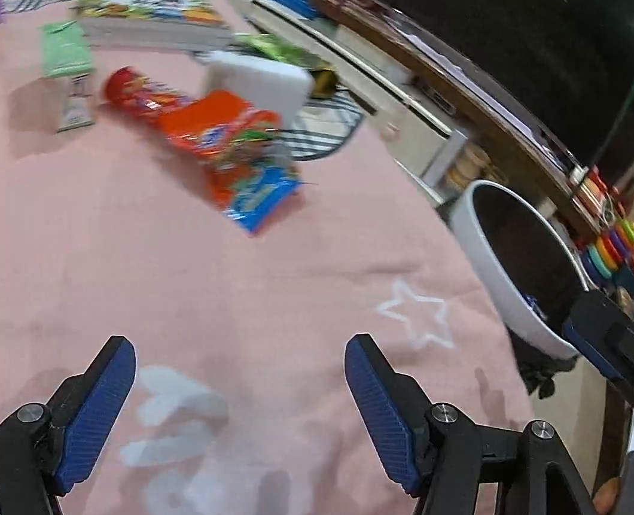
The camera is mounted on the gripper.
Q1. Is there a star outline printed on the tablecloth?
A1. Yes, there is.

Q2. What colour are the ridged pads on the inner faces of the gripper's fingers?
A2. Blue

Q3. Camera-to-pink tablecloth @ (x=14, y=234) range (centimeters)? Reply in plain English.
A3. Estimated at 13.7 cm.

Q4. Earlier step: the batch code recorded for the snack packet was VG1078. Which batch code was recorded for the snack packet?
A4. VG1078

Q5. Which of the trash bin @ (x=502, y=270) and the orange snack wrapper @ (x=236, y=150) is the camera farther from? Reply in plain English.
A5. It's the trash bin.

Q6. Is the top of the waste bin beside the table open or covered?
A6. Open

